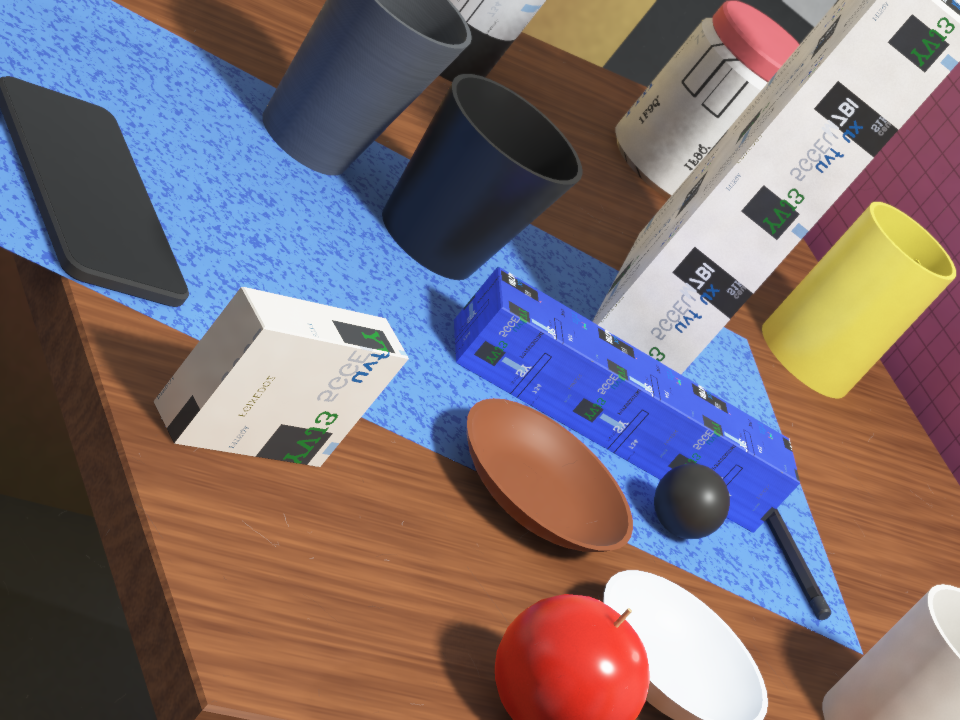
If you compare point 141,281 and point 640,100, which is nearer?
point 141,281

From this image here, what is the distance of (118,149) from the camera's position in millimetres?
1248

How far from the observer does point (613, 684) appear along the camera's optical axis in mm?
1072

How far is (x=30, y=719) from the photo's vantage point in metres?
1.96

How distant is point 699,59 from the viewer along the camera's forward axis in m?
1.65

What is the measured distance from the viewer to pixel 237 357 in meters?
1.08

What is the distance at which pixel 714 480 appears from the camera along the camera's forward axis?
1.31m

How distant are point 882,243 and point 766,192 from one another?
0.21m

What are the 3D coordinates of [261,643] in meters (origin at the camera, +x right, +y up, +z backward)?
(-0.089, -0.116, -1.032)

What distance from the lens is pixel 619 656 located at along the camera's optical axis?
107.7 centimetres

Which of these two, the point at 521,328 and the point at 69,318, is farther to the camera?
the point at 521,328

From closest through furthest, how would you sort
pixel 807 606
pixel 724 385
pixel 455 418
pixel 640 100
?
1. pixel 455 418
2. pixel 807 606
3. pixel 724 385
4. pixel 640 100

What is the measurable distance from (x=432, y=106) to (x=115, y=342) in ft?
1.54

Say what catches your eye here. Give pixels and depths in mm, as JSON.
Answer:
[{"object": "ball", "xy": [692, 501], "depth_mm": 1305}, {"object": "bowl", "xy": [688, 652], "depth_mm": 1234}]

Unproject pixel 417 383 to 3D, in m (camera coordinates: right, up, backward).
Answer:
(-0.032, -0.012, -1.279)

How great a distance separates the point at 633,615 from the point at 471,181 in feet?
0.86

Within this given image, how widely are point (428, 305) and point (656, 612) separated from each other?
0.22 m

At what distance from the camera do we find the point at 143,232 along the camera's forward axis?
1203 mm
